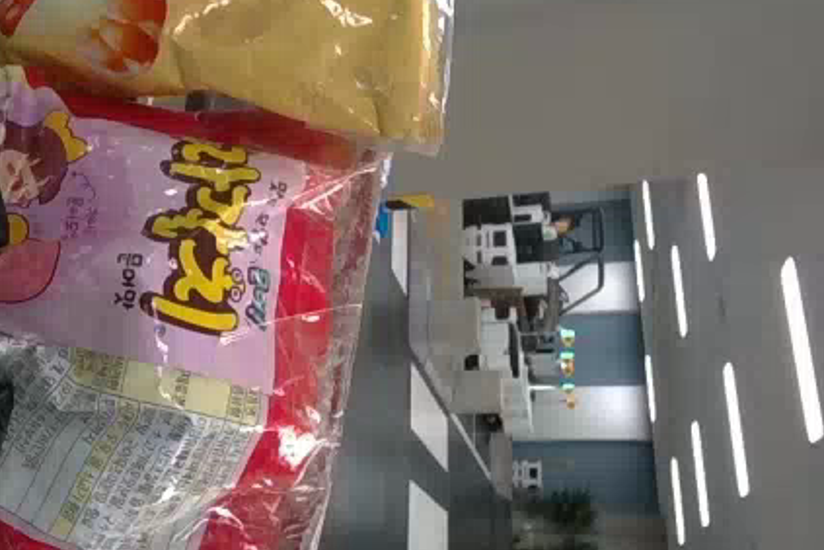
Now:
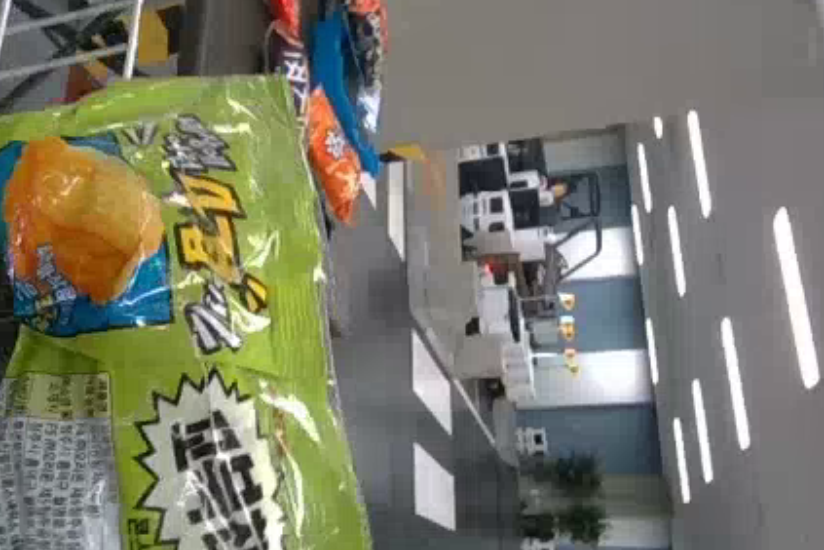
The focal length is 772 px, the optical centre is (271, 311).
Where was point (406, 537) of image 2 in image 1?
out of view
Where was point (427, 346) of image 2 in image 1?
[426, 380]
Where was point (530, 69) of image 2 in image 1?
[547, 123]
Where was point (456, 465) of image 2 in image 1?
[451, 501]
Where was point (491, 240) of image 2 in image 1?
[494, 275]
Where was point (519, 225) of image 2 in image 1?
[522, 259]
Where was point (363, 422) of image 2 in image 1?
[358, 459]
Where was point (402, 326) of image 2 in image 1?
[401, 361]
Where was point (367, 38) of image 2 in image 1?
hidden
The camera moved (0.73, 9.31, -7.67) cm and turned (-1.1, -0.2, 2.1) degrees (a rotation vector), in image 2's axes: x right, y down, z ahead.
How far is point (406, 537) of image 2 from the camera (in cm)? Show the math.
Same point in image 1: out of view, so can't triangulate
Depth ≈ 507.9 cm
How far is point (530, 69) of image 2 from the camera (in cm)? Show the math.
Same point in image 1: (547, 123)
Lens distortion: small
With the camera's turn undone = (547, 123) rotated by (1.1, 0.2, -2.1) degrees = (544, 97)
Shift in y = 97 - 69 = 28 px
Pixels from centre = 97 - 311 = -214 px
Depth = (focal length × move down - pixels from centre × move ahead) / shift = (772 × 9.31 - (-214) × (-7.67)) / 28 = (7187.32 - 1641.38) / 28 = 5545.94 / 28 = 198.1 cm
